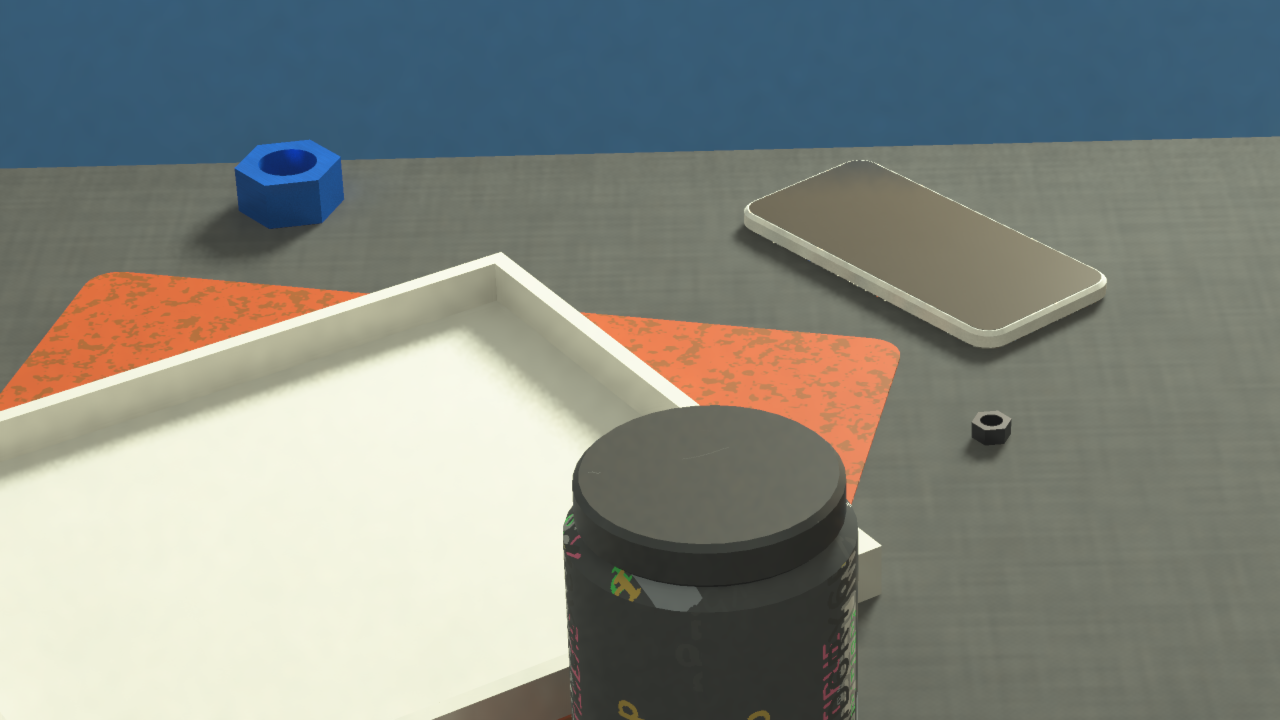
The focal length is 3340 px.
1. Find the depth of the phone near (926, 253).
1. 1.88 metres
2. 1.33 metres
2.
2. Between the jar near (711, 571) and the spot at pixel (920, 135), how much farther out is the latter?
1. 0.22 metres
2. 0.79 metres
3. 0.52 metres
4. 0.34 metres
2.
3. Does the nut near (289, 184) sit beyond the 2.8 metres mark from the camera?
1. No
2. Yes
1.
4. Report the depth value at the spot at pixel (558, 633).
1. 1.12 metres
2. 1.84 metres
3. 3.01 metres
1.
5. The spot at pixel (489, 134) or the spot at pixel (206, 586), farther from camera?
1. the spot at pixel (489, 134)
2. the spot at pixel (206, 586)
1.
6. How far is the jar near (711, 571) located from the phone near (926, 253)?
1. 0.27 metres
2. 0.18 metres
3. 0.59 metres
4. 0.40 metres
4.
